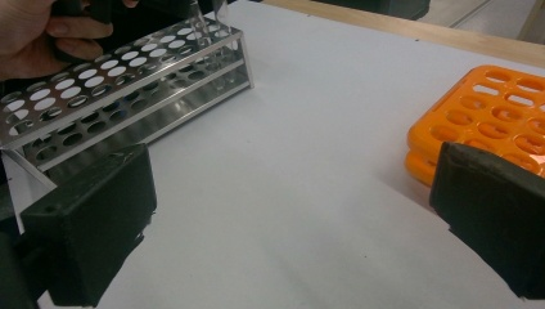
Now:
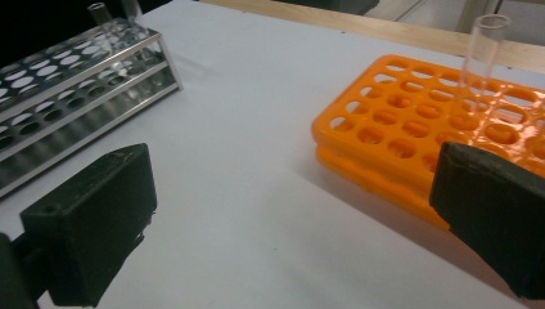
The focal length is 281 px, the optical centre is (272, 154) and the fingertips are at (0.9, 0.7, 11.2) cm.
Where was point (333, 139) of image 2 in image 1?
[432, 147]
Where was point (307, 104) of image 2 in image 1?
[385, 111]
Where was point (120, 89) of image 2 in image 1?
[198, 84]
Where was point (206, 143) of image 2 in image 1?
[282, 143]
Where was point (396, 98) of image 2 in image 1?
[503, 111]
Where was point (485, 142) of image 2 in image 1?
out of view
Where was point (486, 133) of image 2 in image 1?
out of view
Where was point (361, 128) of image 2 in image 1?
[466, 139]
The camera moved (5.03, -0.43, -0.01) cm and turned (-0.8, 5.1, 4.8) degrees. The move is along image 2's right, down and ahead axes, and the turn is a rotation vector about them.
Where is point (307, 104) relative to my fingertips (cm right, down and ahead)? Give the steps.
In image 1: (385, 111)
Lens distortion: small
Without the rotation = (385, 111) rotated by (0.8, -5.1, -4.8) degrees = (353, 100)
Disparity in x = 353 - 307 = 46 px
Pixels from centre = 353 - 272 = 81 px
Depth = (focal length · move right - pixels from centre · move ahead) / disparity = (281 · 5.03 - 81 · (-0.01)) / 46 = (1413.43 - (-0.81)) / 46 = 1414.24 / 46 = 30.7 cm
Right of the camera = (x - centre x) · depth / focal length = (307 - 272) · 30.7 / 281 = 3.8 cm
Down from the camera = (y - centre y) · depth / focal length = (104 - 154) · 30.7 / 281 = -5.5 cm
From the fingertips = (right, down, depth) - fingertips = (3.8, -5.5, 30.7) - (0.9, 0.7, 11.2) = (2.9, -6.2, 19.5) cm
Between the fingers? no
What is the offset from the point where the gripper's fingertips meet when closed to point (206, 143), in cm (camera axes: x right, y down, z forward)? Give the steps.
In image 1: (282, 143)
Lens distortion: small
Without the rotation = (282, 143) rotated by (0.8, -5.1, -4.8) degrees = (256, 139)
Disparity in x = 256 - 206 = 50 px
Pixels from centre = 256 - 272 = -16 px
Depth = (focal length · move right - pixels from centre · move ahead) / disparity = (281 · 5.03 - (-16) · (-0.01)) / 50 = (1413.43 - 0.16) / 50 = 1413.27 / 50 = 28.3 cm
Right of the camera = (x - centre x) · depth / focal length = (206 - 272) · 28.3 / 281 = -6.6 cm
Down from the camera = (y - centre y) · depth / focal length = (143 - 154) · 28.3 / 281 = -1.1 cm
From the fingertips = (right, down, depth) - fingertips = (-6.6, -1.1, 28.3) - (0.9, 0.7, 11.2) = (-7.5, -1.8, 17.1) cm
Between the fingers? no
